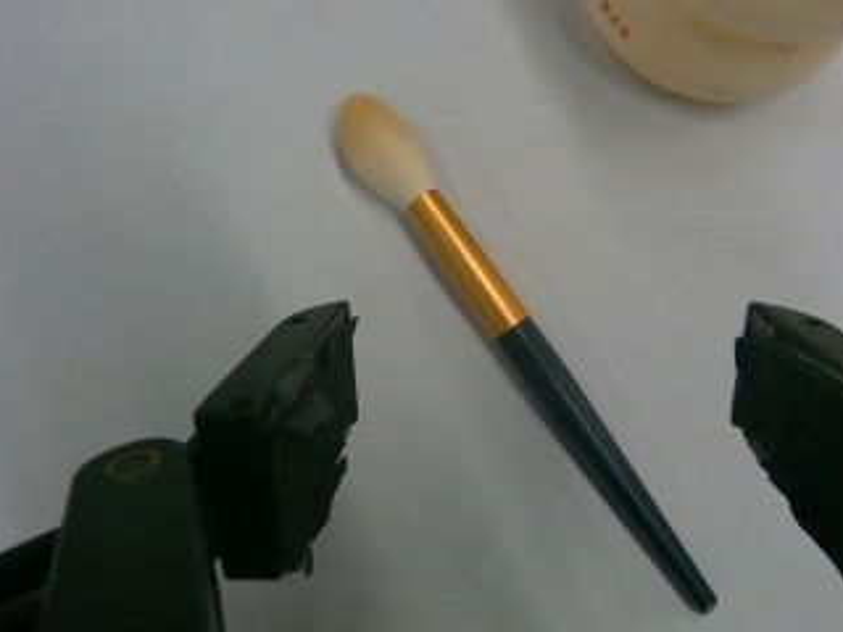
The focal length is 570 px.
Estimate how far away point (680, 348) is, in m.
0.18
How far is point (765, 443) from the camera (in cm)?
9.1
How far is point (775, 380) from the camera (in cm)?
8.8
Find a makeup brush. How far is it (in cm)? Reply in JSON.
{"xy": [378, 140], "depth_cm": 16.0}
